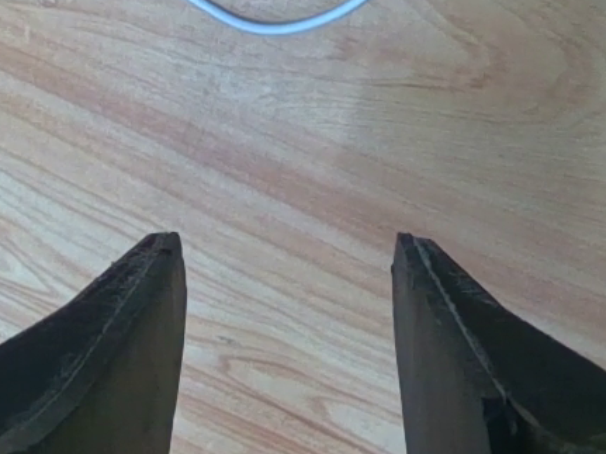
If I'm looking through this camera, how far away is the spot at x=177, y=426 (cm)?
23.6
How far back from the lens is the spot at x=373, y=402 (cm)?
21.6
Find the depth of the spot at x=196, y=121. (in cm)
19.9
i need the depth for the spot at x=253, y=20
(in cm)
18.6
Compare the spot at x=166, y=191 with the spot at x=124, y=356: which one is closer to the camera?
spot at x=124, y=356
